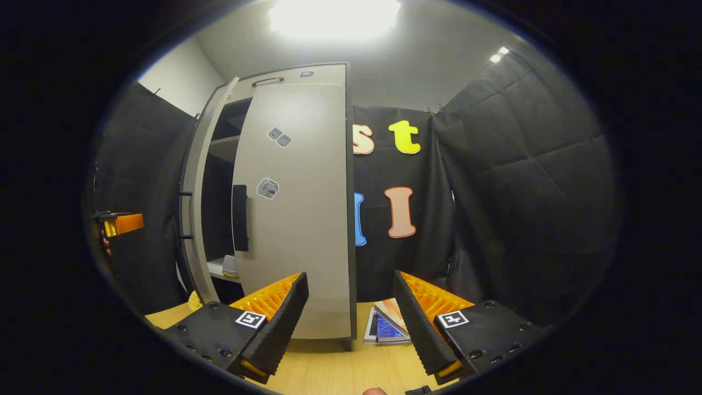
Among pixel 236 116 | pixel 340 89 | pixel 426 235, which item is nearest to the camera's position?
pixel 340 89

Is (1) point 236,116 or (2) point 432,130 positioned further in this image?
(2) point 432,130

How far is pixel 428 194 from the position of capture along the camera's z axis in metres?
0.91

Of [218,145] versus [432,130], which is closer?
[218,145]

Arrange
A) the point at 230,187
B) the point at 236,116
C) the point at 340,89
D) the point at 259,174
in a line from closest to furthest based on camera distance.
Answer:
the point at 259,174 < the point at 340,89 < the point at 236,116 < the point at 230,187

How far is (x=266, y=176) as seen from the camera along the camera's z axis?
0.33 metres

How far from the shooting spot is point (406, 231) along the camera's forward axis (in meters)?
0.88

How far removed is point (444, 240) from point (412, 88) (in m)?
1.24

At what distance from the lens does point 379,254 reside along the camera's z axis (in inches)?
33.91

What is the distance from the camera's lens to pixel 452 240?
0.83 m

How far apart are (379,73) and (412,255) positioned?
1.49 meters

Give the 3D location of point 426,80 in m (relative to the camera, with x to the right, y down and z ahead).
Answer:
(0.584, -1.072, 0.969)

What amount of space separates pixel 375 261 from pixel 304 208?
0.66 meters

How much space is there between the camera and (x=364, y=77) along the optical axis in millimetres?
1005

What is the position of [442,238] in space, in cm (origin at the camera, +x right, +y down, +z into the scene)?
(49.4, 22.8, 84.2)

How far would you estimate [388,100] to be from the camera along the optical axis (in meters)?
1.00

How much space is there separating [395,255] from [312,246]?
65.1 cm

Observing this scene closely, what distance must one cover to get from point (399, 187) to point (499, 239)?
58.9cm

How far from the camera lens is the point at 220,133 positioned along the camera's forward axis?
46.6 cm

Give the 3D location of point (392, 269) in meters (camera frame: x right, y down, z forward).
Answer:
(0.218, 0.409, 0.852)

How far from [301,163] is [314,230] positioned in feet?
0.52

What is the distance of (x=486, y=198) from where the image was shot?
0.58m

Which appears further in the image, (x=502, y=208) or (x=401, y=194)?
(x=401, y=194)
